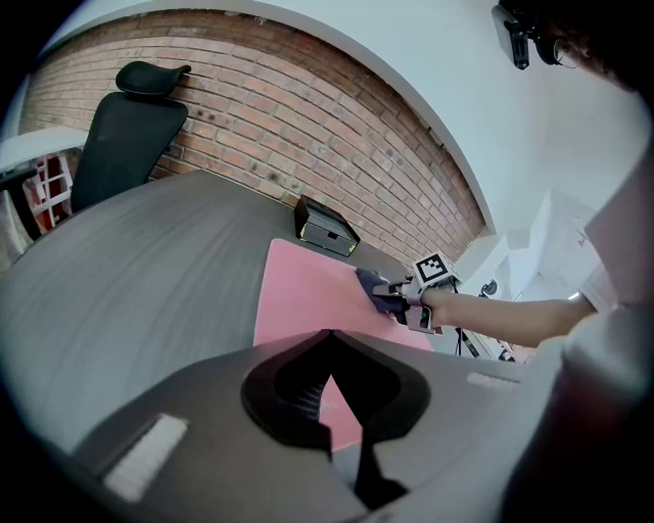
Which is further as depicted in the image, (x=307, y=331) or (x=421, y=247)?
(x=421, y=247)

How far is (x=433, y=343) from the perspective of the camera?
375mm

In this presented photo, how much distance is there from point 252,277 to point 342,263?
0.956ft

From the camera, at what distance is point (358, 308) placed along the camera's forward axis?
12.85 inches

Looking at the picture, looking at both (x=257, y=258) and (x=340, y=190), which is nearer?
(x=257, y=258)

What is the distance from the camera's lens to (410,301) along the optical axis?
0.928 feet

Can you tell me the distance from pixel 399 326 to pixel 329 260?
0.843ft

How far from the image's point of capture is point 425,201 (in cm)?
76.4

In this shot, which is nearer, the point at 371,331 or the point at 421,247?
the point at 371,331

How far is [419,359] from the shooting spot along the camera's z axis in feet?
0.20

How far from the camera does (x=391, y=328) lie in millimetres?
332

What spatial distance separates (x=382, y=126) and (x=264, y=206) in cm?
59.8

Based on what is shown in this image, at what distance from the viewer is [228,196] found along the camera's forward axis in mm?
416

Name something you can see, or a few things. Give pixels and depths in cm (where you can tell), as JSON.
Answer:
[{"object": "cloth", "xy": [371, 285], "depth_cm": 40.0}, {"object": "black office chair", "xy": [128, 132]}, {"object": "brick wall", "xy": [307, 124], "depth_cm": 47.9}]

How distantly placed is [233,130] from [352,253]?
0.68m

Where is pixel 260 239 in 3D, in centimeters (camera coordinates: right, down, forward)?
(-15.9, -4.3, 33.7)

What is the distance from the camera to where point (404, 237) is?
877 millimetres

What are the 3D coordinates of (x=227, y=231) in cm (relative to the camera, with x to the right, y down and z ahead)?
(-21.6, -5.7, 29.1)
